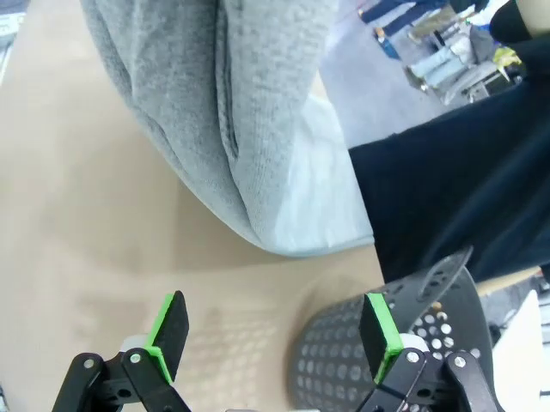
* **lens-to-point at (x=24, y=258) distance (meters):** 0.26
* **lens-to-point at (x=384, y=128) distance (meters):** 2.26
* **lens-to-point at (x=414, y=245) distance (meters):** 0.49
* **lens-to-point at (x=345, y=27) distance (meters):** 2.54
* **lens-to-point at (x=494, y=319) distance (meters):** 2.15
